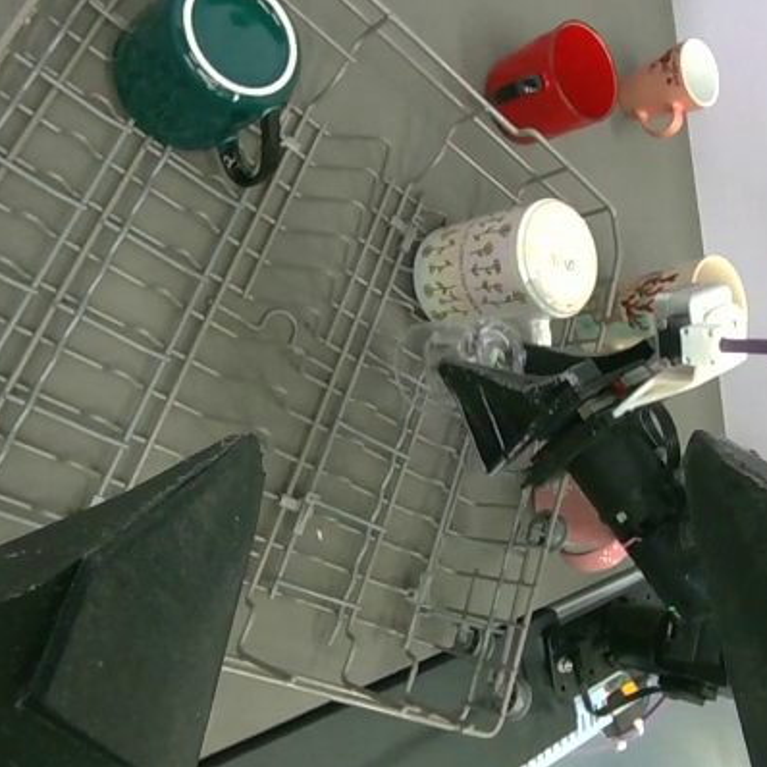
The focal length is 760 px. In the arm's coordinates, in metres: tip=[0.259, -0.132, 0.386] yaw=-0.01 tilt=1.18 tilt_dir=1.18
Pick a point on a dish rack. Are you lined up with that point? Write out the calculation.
Dish rack: pixel (78, 309)
Spot straight below the gripper: (48, 470)
Error right in the picture ≈ 0.008 m
Error up in the picture ≈ 0.094 m
Picture right, in the arm's axes = (cos(yaw), sin(yaw)) = (cos(-0.01), sin(-0.01)) = (1.000, -0.010)
Picture up, in the arm's axes = (-sin(yaw), cos(yaw)) = (0.010, 1.000)
Move = error right * picture right + error up * picture up = 0.008 * (1.000, -0.010) + 0.094 * (0.010, 1.000) = (0.009, 0.094) m
Target = tip + move = (0.259, -0.132) + (0.009, 0.094) = (0.268, -0.038) m
Length of the move = sqrt(0.009^2 + 0.094^2) = 0.094 m
Lined up (within 0.02 m)? 0.094 >= 0.02, so no
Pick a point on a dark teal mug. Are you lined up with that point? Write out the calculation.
Dark teal mug: pixel (207, 62)
Spot straight below the gripper: (48, 470)
Error right in the picture ≈ 0.040 m
Error up in the picture ≈ 0.220 m
Picture right, in the arm's axes = (cos(yaw), sin(yaw)) = (cos(-0.01), sin(-0.01)) = (1.000, -0.010)
Picture up, in the arm's axes = (-sin(yaw), cos(yaw)) = (0.010, 1.000)
Move = error right * picture right + error up * picture up = 0.040 * (1.000, -0.010) + 0.220 * (0.010, 1.000) = (0.042, 0.220) m
Target = tip + move = (0.259, -0.132) + (0.042, 0.220) = (0.301, 0.088) m
Length of the move = sqrt(0.042^2 + 0.220^2) = 0.224 m
Lined up (within 0.02 m)? 0.224 >= 0.02, so no
